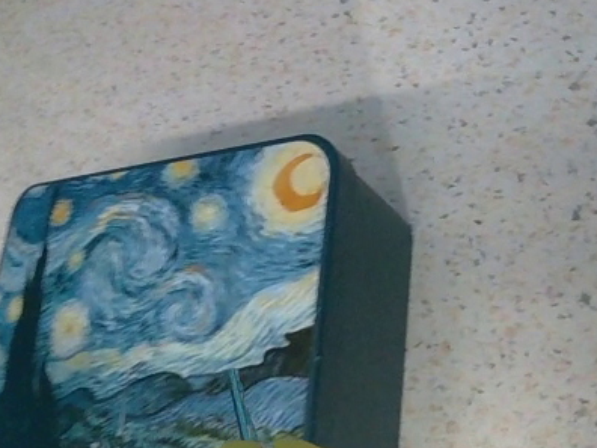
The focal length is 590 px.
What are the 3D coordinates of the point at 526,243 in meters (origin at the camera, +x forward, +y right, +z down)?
(0.226, 0.085, 0.008)

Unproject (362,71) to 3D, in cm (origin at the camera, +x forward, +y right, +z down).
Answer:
(29.3, 3.1, -7.4)

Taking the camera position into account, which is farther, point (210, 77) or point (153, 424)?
point (210, 77)

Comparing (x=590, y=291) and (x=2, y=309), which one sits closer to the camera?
(x=590, y=291)

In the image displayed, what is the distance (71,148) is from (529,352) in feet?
1.042

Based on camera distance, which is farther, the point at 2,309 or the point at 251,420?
the point at 2,309

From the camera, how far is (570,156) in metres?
0.229

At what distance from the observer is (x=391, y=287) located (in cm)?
22.3

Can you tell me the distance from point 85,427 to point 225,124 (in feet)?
0.596

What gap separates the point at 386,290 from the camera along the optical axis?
0.219m

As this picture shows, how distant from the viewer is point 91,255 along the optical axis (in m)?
0.234

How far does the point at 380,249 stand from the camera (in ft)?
0.707

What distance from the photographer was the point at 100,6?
1.441 feet

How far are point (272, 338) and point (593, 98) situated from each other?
154 millimetres

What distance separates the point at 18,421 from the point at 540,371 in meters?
0.198

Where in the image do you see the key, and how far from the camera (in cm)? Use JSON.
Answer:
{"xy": [246, 417], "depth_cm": 17.3}

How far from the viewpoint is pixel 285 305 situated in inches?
7.07

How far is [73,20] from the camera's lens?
45.5 centimetres
